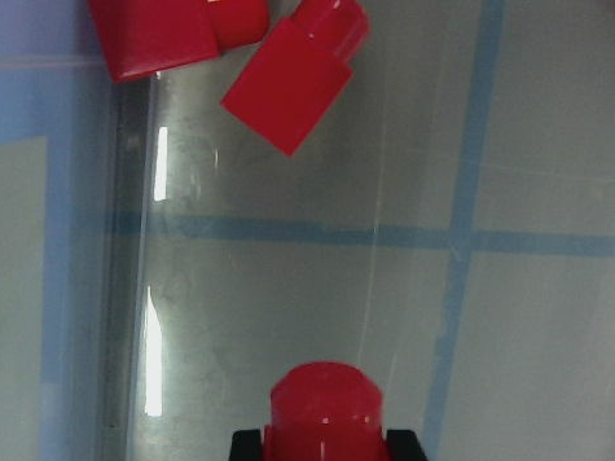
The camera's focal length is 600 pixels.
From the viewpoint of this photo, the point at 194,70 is 23.7 cm away.
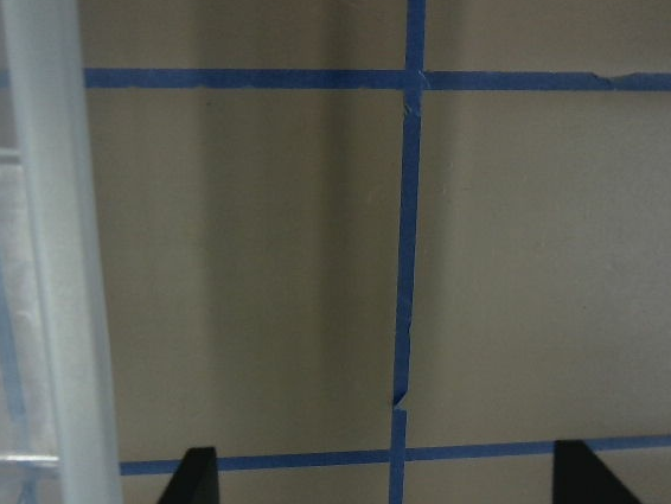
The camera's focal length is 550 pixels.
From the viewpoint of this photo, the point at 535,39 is 30.1 cm away.
